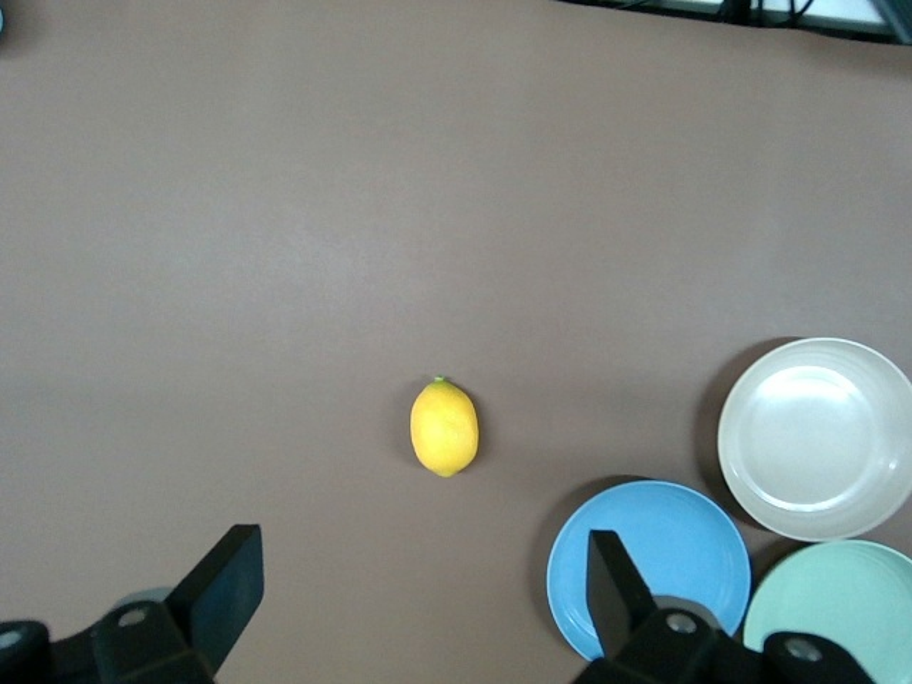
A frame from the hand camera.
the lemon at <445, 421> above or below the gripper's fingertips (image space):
above
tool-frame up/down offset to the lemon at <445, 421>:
down 3 centimetres
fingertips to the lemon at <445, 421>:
33 centimetres
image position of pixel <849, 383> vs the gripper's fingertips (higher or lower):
higher
